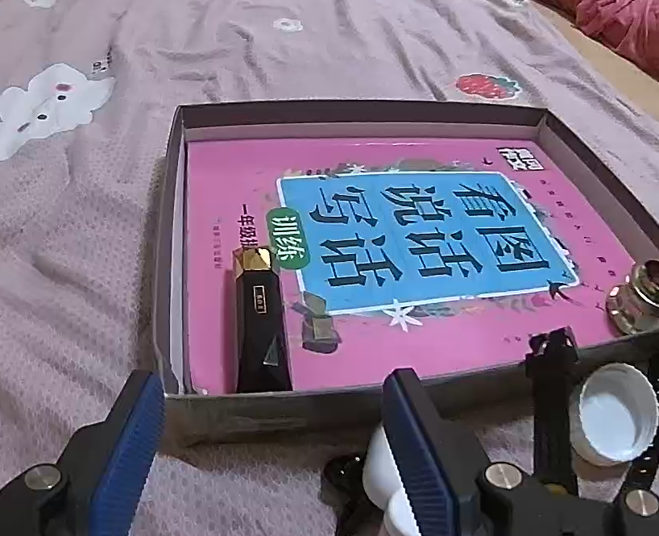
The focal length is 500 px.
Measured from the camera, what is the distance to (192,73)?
0.422 meters

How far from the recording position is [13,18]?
464mm

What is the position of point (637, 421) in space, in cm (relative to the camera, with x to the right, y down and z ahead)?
(16.2, 7.9, 21.2)

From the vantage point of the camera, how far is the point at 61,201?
0.274m

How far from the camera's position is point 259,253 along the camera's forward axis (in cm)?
23.4

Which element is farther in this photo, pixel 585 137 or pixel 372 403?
pixel 585 137

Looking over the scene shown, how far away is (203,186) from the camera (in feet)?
0.974

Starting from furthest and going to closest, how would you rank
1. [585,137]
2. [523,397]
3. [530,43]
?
[530,43], [585,137], [523,397]

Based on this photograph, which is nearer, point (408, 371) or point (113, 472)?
point (113, 472)

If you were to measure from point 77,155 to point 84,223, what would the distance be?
0.248ft

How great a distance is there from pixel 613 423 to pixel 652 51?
0.752 meters

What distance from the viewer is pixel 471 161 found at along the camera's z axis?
0.354 meters

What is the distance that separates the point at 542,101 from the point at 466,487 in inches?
18.25

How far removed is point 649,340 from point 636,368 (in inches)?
0.66

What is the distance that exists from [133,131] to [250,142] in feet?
0.288

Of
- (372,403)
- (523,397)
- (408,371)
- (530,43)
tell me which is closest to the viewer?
(408,371)

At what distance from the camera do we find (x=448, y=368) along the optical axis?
0.222 m

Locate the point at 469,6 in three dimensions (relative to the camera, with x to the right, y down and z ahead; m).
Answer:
(0.221, -0.391, 0.654)

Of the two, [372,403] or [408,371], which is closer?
[408,371]

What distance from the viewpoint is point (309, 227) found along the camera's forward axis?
0.281 m

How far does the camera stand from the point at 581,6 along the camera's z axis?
732 millimetres

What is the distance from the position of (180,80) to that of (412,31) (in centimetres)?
29.9

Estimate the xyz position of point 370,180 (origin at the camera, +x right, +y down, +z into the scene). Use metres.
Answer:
(0.028, -0.057, 0.320)
